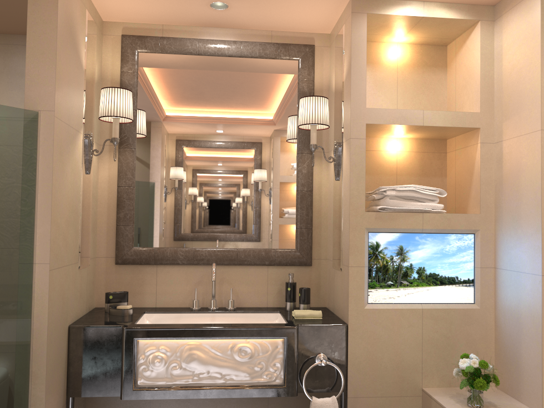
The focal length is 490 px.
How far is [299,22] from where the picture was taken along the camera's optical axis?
282 centimetres

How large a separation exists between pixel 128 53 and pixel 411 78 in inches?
64.8

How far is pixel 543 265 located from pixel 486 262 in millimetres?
377

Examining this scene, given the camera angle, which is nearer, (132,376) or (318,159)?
(132,376)

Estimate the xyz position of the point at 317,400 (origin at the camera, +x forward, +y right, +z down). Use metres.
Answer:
(2.32, 0.21, 0.93)

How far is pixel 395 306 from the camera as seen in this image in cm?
246

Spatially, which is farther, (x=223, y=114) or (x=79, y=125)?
(x=223, y=114)

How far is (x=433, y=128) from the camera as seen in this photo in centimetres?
257

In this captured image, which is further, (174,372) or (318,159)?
(318,159)

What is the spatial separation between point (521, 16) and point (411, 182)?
3.29 feet

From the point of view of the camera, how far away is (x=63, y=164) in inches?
85.7

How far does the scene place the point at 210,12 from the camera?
8.87 ft

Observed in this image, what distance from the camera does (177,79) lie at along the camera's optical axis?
2857 millimetres

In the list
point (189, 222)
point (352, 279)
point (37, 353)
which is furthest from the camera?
point (189, 222)

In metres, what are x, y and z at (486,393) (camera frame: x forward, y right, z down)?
(2.39, 1.04, 0.92)

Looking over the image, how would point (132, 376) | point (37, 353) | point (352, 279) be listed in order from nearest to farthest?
point (37, 353), point (132, 376), point (352, 279)

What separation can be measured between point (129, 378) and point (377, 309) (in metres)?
1.22

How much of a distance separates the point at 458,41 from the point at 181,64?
159cm

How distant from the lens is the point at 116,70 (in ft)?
9.32

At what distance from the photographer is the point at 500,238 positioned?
2471 mm

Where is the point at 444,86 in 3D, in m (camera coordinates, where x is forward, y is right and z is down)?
(2.92, 1.02, -0.69)

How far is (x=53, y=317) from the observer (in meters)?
2.09

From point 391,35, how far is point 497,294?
59.6 inches
